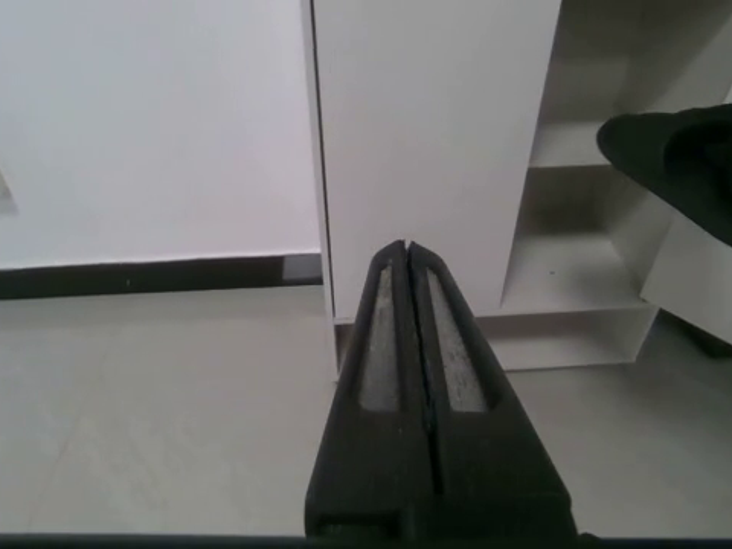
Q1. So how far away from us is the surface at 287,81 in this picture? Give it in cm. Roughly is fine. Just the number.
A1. 64

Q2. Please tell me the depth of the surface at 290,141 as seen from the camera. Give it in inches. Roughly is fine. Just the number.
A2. 27

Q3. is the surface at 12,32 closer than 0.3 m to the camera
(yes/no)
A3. no

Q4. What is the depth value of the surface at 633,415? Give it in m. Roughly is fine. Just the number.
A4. 0.65

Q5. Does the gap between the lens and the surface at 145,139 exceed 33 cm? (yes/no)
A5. yes

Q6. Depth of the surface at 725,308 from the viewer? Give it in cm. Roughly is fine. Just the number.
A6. 54

